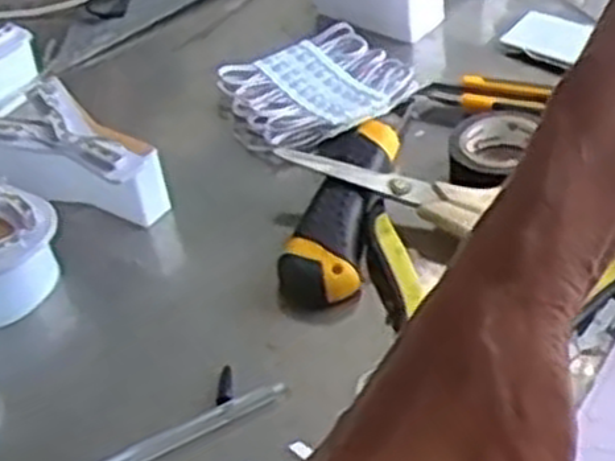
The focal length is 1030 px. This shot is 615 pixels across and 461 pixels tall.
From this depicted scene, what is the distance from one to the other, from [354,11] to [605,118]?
41.2cm

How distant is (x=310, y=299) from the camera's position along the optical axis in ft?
1.70

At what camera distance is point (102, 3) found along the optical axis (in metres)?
0.76

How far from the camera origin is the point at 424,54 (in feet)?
2.31

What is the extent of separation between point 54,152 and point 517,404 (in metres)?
0.37

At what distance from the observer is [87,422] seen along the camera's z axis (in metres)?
0.49

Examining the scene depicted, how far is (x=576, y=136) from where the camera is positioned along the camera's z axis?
30.0cm

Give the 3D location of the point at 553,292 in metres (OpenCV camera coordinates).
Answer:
(0.068, 0.017, 0.283)

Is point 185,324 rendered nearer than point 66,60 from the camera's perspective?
Yes

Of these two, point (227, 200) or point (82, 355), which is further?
point (227, 200)

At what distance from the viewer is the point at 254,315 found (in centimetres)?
51.6

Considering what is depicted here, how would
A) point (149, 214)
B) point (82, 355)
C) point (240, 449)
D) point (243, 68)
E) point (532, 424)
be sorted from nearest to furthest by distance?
point (532, 424), point (240, 449), point (82, 355), point (149, 214), point (243, 68)

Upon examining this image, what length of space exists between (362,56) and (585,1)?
17.4 cm

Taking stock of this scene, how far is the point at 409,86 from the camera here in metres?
0.64

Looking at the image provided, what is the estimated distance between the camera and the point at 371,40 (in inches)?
26.89

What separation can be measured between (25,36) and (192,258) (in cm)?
21.0

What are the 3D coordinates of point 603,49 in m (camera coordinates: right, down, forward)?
(0.091, -0.055, 0.312)

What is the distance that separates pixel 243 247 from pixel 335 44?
0.19m

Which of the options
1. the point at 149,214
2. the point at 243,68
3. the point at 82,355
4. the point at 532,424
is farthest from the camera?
the point at 243,68

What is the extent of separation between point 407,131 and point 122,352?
21.7cm

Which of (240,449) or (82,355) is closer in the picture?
(240,449)

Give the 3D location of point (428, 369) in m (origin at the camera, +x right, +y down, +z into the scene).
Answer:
(0.032, 0.037, 0.272)

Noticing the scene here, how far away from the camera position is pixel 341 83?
2.099 feet
